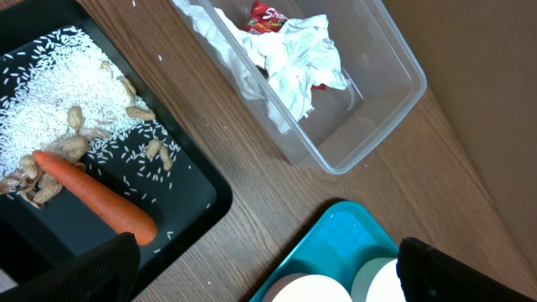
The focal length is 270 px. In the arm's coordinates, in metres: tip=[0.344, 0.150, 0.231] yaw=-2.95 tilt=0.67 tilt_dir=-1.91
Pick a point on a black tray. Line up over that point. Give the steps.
Black tray: at (51, 234)
Spot straight below the gripper: (191, 202)
Offset right in the picture ≈ -0.132 m
Offset up in the picture ≈ -0.030 m
Picture right, in the arm's axes = (cos(yaw), sin(yaw)) = (cos(-2.95), sin(-2.95)) = (-0.982, -0.190)
Picture up, in the arm's axes = (-sin(yaw), cos(yaw)) = (0.190, -0.982)
Move = offset right × picture right + offset up × picture up = -0.132 × (-0.982, -0.190) + (-0.030) × (0.190, -0.982) = (0.124, 0.055) m
Goal = tip + move = (0.344, 0.150) + (0.124, 0.055) = (0.468, 0.205) m
Length of the move = √(0.124² + 0.055²) = 0.136 m
Already lined up (within 0.02 m)? 0.136 ≥ 0.02, so no
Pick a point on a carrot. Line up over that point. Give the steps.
Carrot: at (123, 216)
Spot straight below the gripper: (191, 202)
Offset right in the picture ≈ -0.067 m
Offset up in the picture ≈ -0.011 m
Picture right, in the arm's axes = (cos(yaw), sin(yaw)) = (cos(-2.95), sin(-2.95)) = (-0.982, -0.190)
Picture up, in the arm's axes = (-sin(yaw), cos(yaw)) = (0.190, -0.982)
Move = offset right × picture right + offset up × picture up = -0.067 × (-0.982, -0.190) + (-0.011) × (0.190, -0.982) = (0.064, 0.024) m
Goal = tip + move = (0.344, 0.150) + (0.064, 0.024) = (0.408, 0.174) m
Length of the move = √(0.064² + 0.024²) = 0.068 m
Already lined up (within 0.02 m)? 0.068 ≥ 0.02, so no
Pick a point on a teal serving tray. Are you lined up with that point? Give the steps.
Teal serving tray: at (346, 240)
Spot straight below the gripper: (191, 202)
Offset right in the picture ≈ 0.214 m
Offset up in the picture ≈ -0.057 m
Picture right, in the arm's axes = (cos(yaw), sin(yaw)) = (cos(-2.95), sin(-2.95)) = (-0.982, -0.190)
Picture up, in the arm's axes = (-sin(yaw), cos(yaw)) = (0.190, -0.982)
Move = offset right × picture right + offset up × picture up = 0.214 × (-0.982, -0.190) + (-0.057) × (0.190, -0.982) = (-0.221, 0.015) m
Goal = tip + move = (0.344, 0.150) + (-0.221, 0.015) = (0.123, 0.165) m
Length of the move = √((-0.221)² + 0.015²) = 0.222 m
Lined up (within 0.02 m)? 0.222 ≥ 0.02, so no
